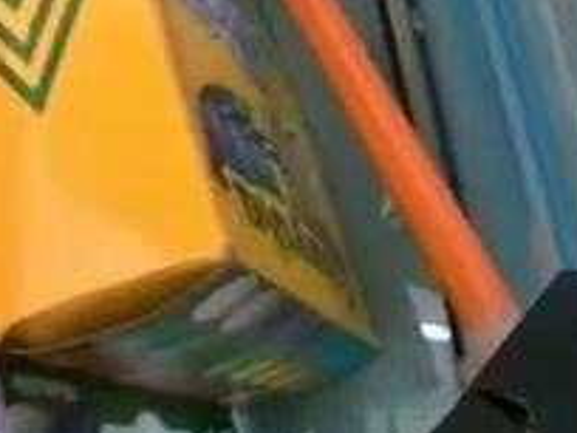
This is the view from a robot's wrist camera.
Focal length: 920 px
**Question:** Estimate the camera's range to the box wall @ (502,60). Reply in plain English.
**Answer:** The distance between the lens and the box wall @ (502,60) is 16.9 cm.

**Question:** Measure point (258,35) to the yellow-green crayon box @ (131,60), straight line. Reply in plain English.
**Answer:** Point (258,35) and the yellow-green crayon box @ (131,60) sit about 4.9 cm from each other.

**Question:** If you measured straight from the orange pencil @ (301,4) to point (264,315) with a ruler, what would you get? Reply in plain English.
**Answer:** The estimated distance from point (264,315) to the orange pencil @ (301,4) is 6.7 cm.

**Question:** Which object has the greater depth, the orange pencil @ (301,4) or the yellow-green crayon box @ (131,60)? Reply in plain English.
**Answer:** Between the orange pencil @ (301,4) and the yellow-green crayon box @ (131,60), the object deeper in the scene is the orange pencil.

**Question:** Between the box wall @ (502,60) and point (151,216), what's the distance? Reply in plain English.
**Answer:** The direct distance between the box wall @ (502,60) and point (151,216) works out to 9.2 cm.

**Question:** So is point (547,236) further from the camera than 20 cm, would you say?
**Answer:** No

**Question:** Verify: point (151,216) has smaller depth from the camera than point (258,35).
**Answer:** Yes

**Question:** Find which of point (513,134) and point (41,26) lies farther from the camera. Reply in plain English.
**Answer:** Given point (513,134) and point (41,26), the farther one from the lens is point (513,134).

